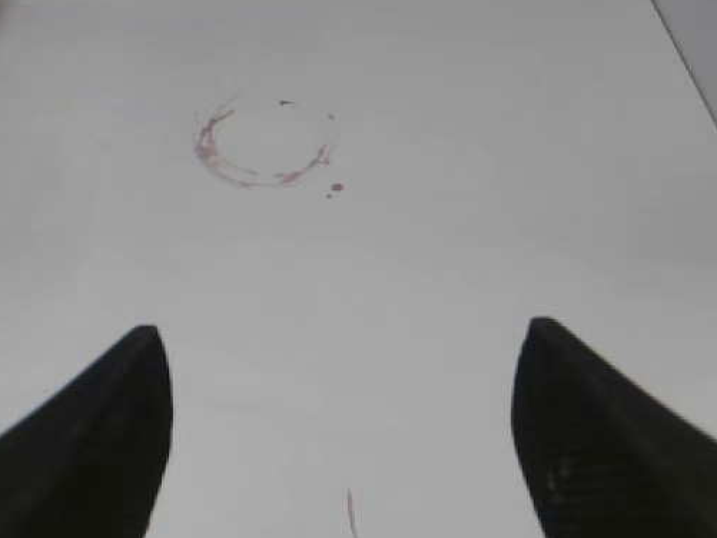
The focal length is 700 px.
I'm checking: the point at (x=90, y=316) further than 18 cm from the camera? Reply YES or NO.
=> YES
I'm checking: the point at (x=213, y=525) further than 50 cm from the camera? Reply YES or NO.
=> NO
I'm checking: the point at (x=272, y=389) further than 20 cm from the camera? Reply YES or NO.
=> YES
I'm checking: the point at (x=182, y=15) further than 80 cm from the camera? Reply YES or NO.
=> NO
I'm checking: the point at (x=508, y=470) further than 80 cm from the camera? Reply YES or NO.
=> NO
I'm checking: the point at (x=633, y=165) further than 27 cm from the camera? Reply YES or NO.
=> YES
